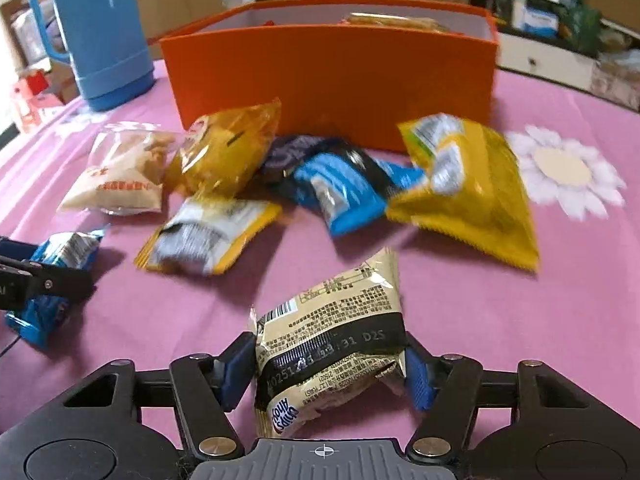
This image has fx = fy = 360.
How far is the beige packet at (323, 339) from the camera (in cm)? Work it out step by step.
Real size ≈ 4.2 cm
Opposite edges: (301, 292), (352, 398)
Size in the image = sqrt((352 - 301)^2 + (398 - 292)^2) = 118 px
Depth = focal length * real size / size in the image = 360 * 4.2 / 118 = 12.8 cm
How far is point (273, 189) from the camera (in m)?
0.25
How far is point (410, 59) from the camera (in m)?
0.21
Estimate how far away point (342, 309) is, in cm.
12.4
